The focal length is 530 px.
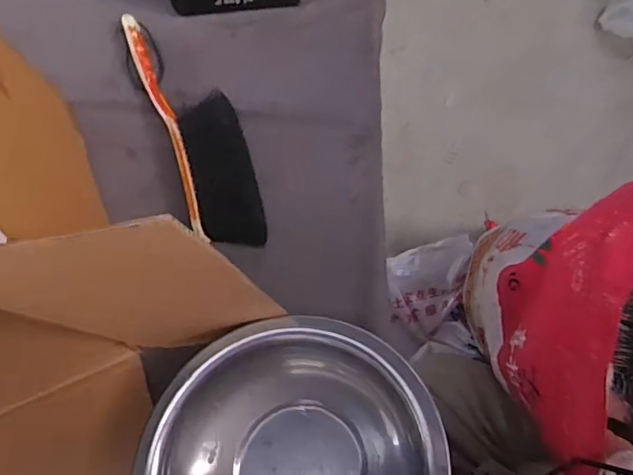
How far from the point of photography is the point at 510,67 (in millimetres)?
1315

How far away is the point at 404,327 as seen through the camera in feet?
3.621

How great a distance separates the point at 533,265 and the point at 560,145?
763 millimetres

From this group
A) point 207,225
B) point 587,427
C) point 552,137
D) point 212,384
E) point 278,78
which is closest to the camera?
point 587,427

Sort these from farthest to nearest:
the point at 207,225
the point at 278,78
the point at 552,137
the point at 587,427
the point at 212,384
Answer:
1. the point at 552,137
2. the point at 278,78
3. the point at 207,225
4. the point at 212,384
5. the point at 587,427

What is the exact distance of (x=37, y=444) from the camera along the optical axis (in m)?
0.563

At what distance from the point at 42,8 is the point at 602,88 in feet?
3.561

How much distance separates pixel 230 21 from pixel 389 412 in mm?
562

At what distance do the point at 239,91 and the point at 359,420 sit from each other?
0.448 meters

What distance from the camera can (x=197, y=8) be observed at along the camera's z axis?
0.749m

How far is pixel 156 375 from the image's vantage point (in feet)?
2.007

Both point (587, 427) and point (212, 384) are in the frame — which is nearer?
point (587, 427)

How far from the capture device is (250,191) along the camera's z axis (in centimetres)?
64.3

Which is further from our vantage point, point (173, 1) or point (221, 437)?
point (173, 1)

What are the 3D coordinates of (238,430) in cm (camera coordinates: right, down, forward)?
(-8.0, 20.3, 56.4)

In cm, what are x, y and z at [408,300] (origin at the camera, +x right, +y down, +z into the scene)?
(19.9, 13.4, 111.1)

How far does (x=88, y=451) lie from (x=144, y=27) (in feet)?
1.762

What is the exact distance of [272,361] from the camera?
0.557 meters

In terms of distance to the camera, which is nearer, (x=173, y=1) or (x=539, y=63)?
(x=173, y=1)

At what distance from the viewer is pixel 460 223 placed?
1.188m

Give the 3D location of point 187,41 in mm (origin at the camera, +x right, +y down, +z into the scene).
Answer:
(-171, -265, 750)

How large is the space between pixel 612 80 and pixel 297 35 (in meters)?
0.789

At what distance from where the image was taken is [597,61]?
116.1cm
